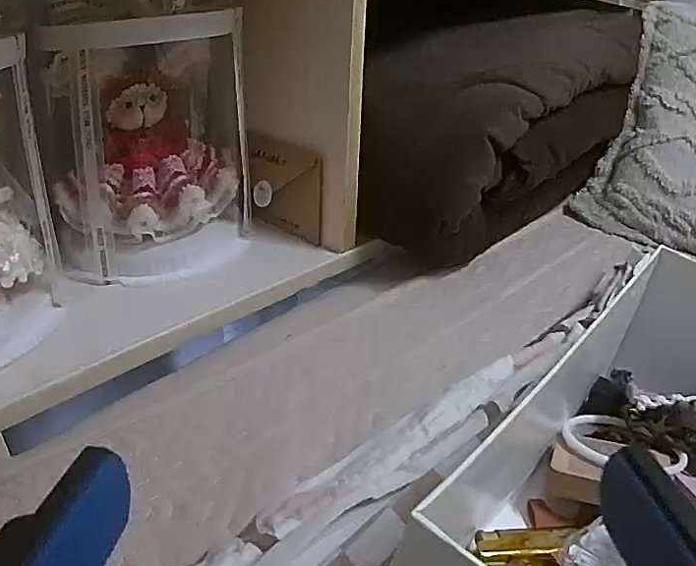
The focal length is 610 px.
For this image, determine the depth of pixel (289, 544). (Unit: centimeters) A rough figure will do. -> 27 centimeters
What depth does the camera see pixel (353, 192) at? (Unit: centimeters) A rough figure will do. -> 52 centimeters
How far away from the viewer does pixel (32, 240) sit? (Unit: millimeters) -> 401 millimeters
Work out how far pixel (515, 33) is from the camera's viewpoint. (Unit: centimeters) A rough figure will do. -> 62 centimeters
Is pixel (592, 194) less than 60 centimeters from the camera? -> No
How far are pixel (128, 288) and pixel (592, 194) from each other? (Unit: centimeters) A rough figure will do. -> 59 centimeters
